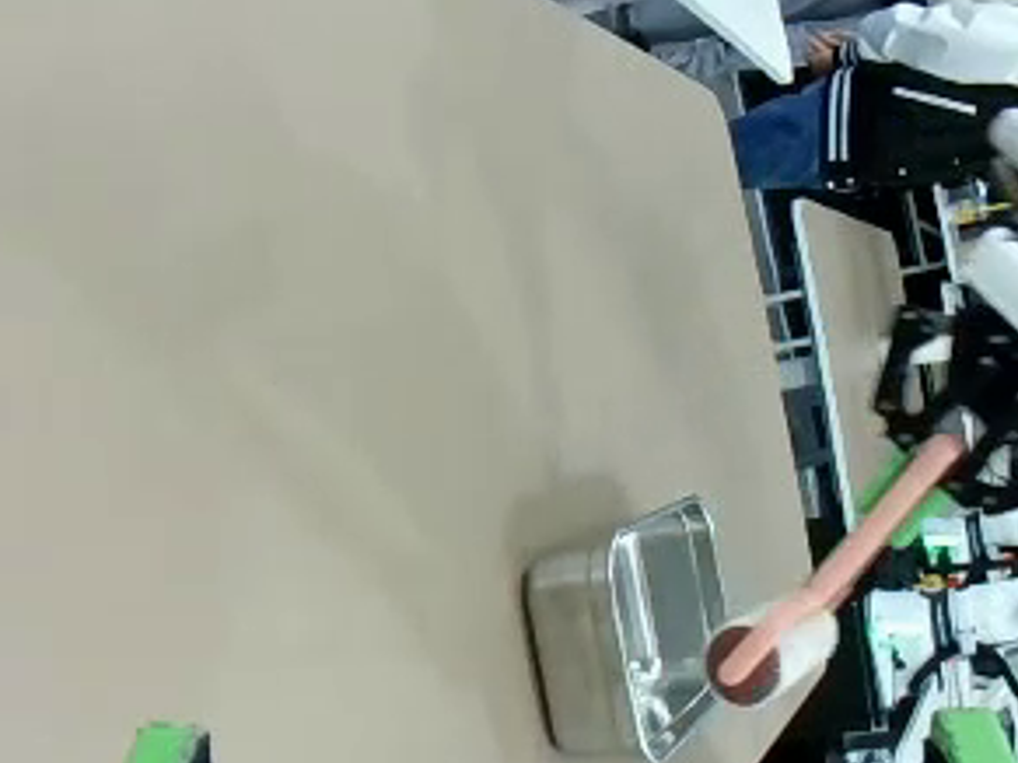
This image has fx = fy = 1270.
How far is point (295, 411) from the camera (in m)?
0.502
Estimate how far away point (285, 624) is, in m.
0.471
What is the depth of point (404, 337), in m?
0.594
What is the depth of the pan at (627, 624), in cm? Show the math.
True span ~ 11.9 cm
Opposite edges: (613, 528), (642, 761)
Span in pixels = sqrt((642 - 613)**2 + (761 - 528)**2) = 235 px
Depth = focal length * true span / span in pixels = 1270 * 11.9 / 235 = 64.3 cm
